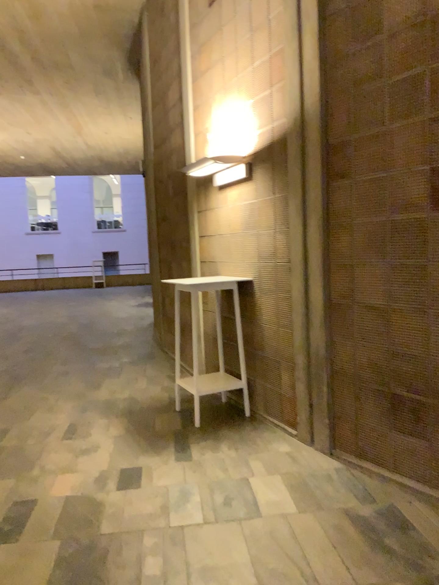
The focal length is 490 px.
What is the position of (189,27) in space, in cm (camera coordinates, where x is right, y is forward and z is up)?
(-28, 478, 254)

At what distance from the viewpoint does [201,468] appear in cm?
315

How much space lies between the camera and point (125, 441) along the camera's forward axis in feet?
11.9

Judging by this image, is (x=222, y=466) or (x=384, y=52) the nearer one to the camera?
(x=384, y=52)

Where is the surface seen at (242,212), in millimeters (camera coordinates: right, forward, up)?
(200, 4086, 617)

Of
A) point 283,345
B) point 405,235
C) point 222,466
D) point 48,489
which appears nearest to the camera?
point 405,235

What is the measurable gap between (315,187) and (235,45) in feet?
5.32

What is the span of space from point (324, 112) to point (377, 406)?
1862mm

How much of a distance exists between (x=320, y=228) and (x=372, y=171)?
53cm

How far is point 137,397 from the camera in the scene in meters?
4.62

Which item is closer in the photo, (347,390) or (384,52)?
(384,52)

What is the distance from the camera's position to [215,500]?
9.04ft

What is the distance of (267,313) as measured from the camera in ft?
12.5

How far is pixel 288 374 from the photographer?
11.8 feet

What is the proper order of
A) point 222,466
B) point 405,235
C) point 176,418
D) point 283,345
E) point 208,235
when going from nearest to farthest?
point 405,235 → point 222,466 → point 283,345 → point 176,418 → point 208,235

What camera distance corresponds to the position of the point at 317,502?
8.81ft

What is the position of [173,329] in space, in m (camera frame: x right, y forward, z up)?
(-0.40, 4.32, -0.38)

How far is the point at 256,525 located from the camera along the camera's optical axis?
2490mm

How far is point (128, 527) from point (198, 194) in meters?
3.27

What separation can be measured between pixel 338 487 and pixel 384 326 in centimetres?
97

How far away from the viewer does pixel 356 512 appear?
8.45 feet

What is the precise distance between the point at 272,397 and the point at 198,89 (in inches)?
117
